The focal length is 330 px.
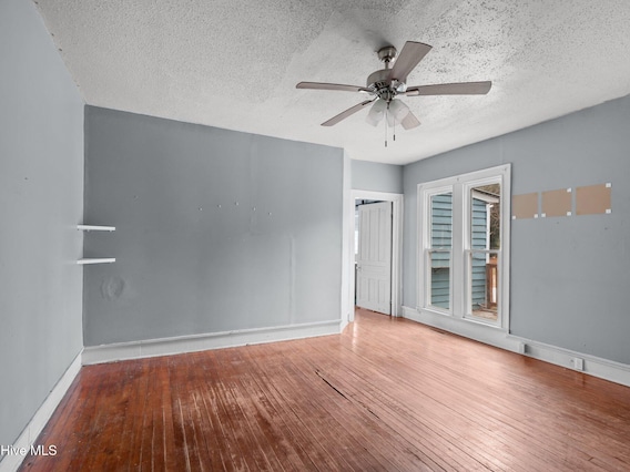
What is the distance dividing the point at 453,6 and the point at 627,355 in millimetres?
3490

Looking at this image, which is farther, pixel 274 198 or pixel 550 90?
pixel 274 198

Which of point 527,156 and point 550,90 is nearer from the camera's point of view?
point 550,90

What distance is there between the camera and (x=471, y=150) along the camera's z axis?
4.83 metres

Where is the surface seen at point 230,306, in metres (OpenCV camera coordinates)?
(-1.10, 0.91, 4.24)

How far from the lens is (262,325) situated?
445cm

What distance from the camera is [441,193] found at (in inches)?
215

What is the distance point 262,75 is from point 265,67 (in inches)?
6.2

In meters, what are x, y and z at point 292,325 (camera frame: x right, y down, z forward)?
(-0.32, 1.26, 4.64)

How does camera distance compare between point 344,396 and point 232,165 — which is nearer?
point 344,396

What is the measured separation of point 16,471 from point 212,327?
2.32 metres

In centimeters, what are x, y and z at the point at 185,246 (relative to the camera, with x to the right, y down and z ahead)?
(-159, 13, 403)

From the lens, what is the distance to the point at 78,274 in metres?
3.36

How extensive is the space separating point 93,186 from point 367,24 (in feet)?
10.6

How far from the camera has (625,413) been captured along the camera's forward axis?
8.71ft

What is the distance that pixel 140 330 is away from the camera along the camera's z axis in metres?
3.78

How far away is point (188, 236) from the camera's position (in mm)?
4045

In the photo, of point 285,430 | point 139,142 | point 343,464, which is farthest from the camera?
point 139,142

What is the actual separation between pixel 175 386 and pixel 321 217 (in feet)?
9.32

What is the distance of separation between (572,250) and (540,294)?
24.4 inches

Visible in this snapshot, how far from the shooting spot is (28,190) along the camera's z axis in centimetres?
200

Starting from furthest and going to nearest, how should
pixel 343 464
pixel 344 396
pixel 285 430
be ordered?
pixel 344 396 > pixel 285 430 > pixel 343 464

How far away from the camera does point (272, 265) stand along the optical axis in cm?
454
